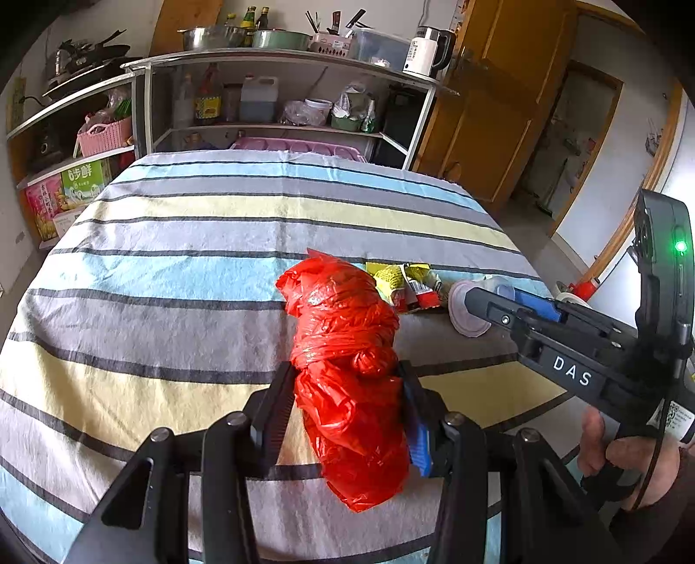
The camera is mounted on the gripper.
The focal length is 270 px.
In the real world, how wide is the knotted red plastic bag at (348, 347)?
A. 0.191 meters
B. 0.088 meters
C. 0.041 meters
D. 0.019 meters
C

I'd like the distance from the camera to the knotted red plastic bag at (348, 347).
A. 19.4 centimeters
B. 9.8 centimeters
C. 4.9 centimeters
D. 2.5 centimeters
B

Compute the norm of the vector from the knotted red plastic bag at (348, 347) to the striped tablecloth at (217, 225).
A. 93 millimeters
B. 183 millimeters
B

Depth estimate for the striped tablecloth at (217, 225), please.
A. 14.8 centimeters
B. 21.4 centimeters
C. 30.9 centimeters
B

